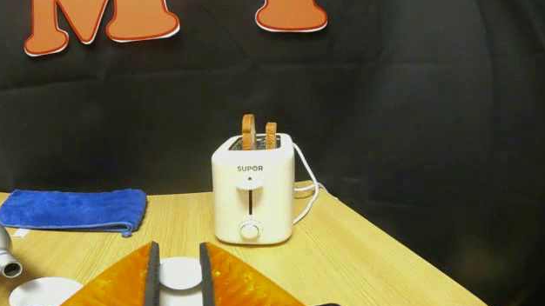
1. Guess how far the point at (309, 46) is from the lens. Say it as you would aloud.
fifty-four centimetres
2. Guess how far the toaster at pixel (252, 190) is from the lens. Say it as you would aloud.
thirty-eight centimetres
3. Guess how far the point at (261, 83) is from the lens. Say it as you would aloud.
fifty-five centimetres
